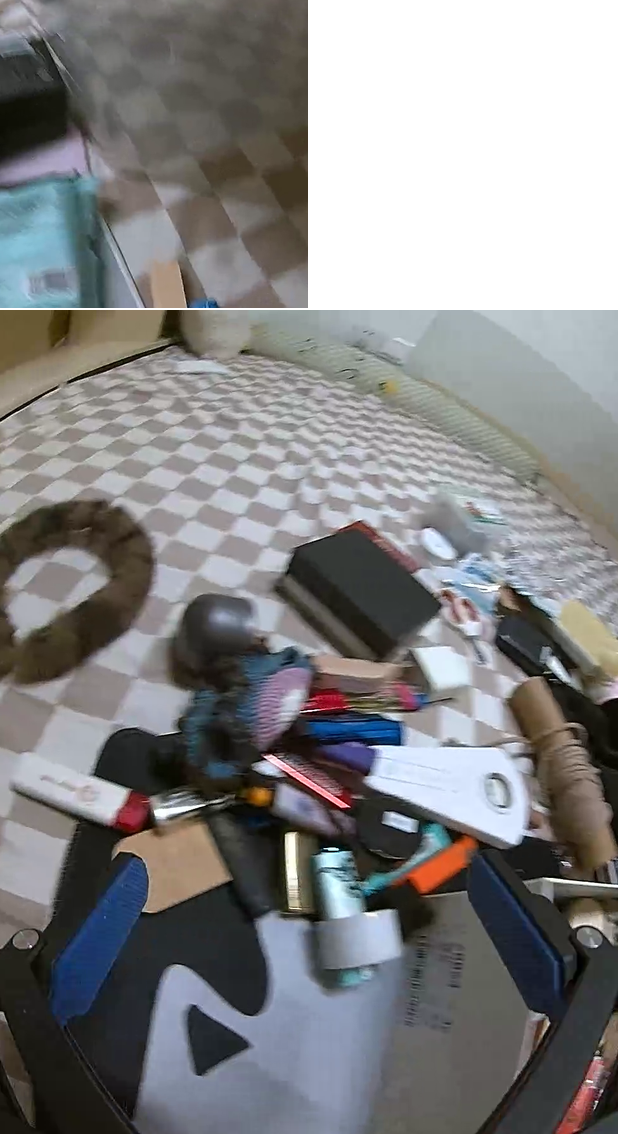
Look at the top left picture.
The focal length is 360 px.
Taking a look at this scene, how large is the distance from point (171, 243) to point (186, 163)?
57 mm

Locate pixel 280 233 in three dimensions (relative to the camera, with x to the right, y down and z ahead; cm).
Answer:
(7.9, 4.6, 21.1)

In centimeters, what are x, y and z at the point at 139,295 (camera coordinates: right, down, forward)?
(-0.8, 7.9, 19.4)

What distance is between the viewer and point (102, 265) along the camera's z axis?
0.206 meters

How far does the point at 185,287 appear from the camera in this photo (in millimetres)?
196

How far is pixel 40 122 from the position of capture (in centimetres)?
25.8

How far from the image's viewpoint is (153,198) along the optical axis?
0.747 ft

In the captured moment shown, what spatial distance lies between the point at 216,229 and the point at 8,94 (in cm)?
16.2

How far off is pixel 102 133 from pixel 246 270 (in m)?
0.135

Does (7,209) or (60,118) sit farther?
(60,118)

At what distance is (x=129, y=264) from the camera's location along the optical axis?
0.205m

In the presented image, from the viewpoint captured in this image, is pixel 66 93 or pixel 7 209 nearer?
pixel 7 209

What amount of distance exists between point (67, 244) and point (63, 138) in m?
0.095

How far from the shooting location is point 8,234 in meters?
0.188

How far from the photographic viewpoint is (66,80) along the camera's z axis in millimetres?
261

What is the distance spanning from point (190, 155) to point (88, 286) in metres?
0.109

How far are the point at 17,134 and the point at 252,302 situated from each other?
19.5 centimetres

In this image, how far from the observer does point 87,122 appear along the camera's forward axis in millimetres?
266

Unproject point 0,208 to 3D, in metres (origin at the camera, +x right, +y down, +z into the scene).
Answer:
(-0.088, 0.029, 0.195)

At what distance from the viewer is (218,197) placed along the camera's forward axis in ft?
0.742

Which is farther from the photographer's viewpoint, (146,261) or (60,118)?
(60,118)
